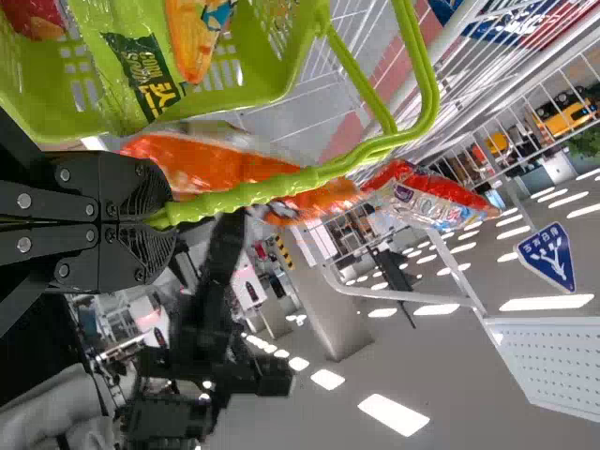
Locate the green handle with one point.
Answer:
(282, 182)

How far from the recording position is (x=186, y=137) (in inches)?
8.23

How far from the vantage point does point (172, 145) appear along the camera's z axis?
8.18 inches

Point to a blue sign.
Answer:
(547, 255)

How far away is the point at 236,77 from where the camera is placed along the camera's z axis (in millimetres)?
356
